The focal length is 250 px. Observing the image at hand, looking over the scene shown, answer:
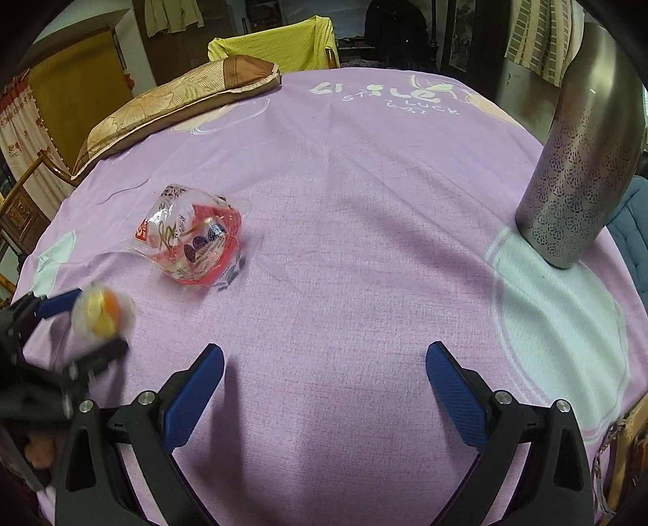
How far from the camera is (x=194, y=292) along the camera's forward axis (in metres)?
0.146

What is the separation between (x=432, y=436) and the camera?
0.292 feet

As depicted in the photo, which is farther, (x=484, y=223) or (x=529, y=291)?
(x=484, y=223)

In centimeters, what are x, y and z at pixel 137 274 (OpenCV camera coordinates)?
(-15.3, -0.1, 16.1)

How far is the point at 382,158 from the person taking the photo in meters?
0.204

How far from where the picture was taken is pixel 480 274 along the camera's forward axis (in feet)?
0.419

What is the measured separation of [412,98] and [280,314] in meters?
0.409

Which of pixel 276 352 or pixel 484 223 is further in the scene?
pixel 484 223

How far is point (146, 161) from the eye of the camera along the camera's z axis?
300 millimetres

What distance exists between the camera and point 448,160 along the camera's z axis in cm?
20.0

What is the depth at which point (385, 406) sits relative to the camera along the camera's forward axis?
0.101m

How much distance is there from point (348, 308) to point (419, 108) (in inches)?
13.34

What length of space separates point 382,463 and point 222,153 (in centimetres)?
32.0

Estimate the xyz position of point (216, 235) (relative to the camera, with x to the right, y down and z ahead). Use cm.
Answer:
(-6.1, -2.2, 12.8)

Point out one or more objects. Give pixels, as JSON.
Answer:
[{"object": "metal flask", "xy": [583, 161]}]

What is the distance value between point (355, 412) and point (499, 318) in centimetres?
9.4

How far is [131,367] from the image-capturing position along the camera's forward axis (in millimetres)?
118

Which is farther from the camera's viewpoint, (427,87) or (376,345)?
(427,87)
